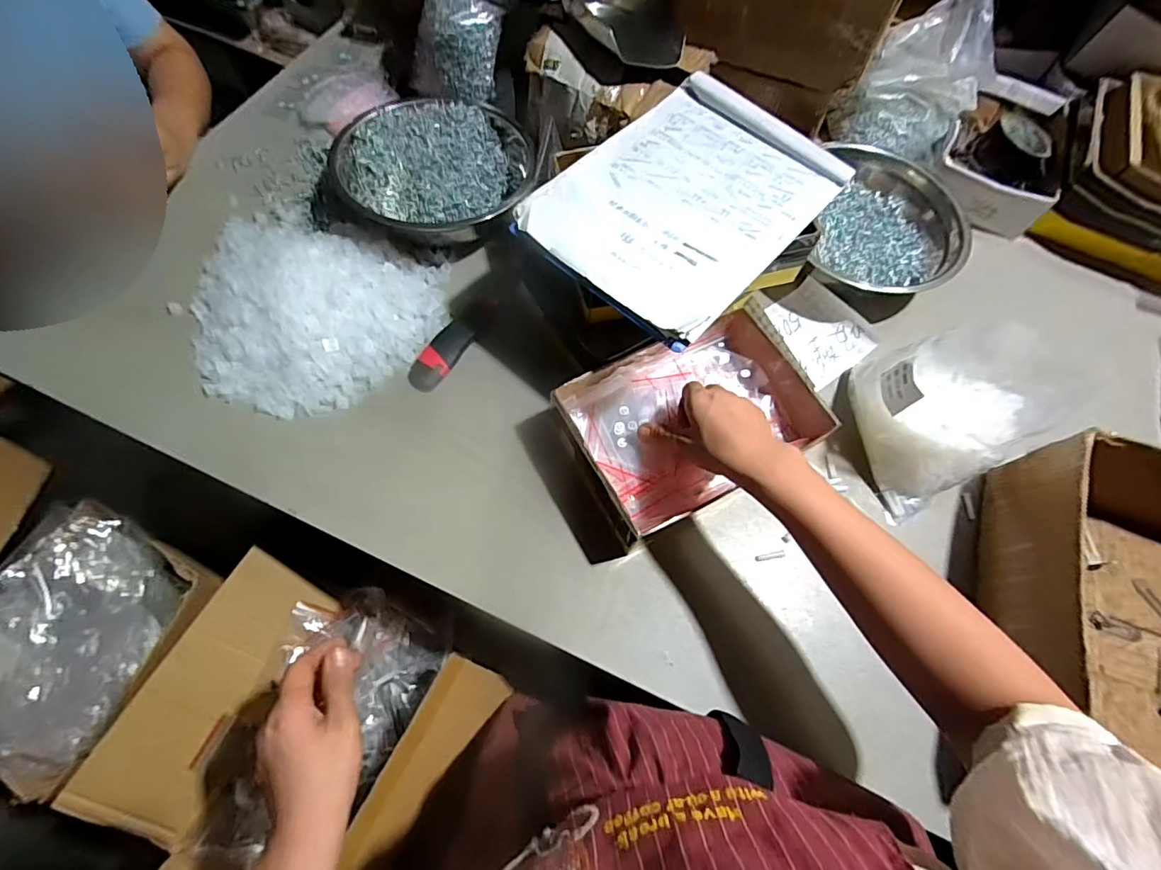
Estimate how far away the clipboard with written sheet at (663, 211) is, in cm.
51.9
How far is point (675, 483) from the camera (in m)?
0.515
